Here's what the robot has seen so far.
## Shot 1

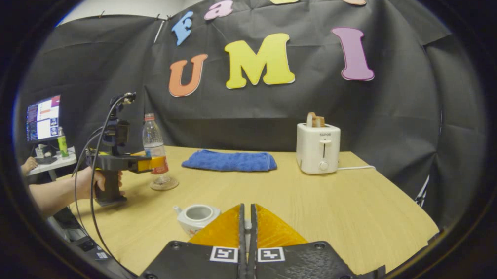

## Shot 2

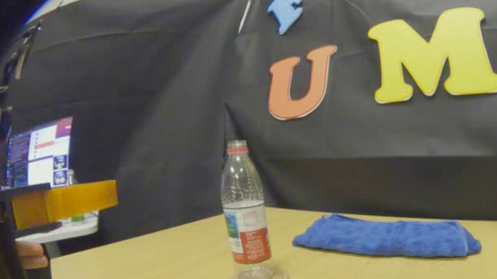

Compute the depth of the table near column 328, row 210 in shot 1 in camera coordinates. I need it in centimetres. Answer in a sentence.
Measured from the camera, the table near column 328, row 210 in shot 1 is 26.8 centimeters away.

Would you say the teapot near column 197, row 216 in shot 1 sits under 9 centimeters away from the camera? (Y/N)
N.

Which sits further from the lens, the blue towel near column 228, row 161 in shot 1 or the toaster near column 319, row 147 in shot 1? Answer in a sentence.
Of the toaster near column 319, row 147 in shot 1 and the blue towel near column 228, row 161 in shot 1, the one sitting further away is the blue towel.

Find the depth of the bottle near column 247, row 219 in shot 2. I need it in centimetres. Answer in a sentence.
As far as I can tell, the bottle near column 247, row 219 in shot 2 is 34.4 centimeters from the camera.

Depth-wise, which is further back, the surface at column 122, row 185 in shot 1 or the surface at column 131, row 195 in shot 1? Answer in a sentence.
Depth comparison of the surface at column 122, row 185 in shot 1 and the surface at column 131, row 195 in shot 1: the farther is the surface at column 122, row 185 in shot 1.

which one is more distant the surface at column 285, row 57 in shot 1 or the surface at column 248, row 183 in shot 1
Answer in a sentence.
Between the surface at column 285, row 57 in shot 1 and the surface at column 248, row 183 in shot 1, the greater distance from the camera belongs to the surface at column 285, row 57 in shot 1.

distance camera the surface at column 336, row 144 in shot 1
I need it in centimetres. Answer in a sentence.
Seen from the camera, the surface at column 336, row 144 in shot 1 lies at a depth of 42.1 centimeters.

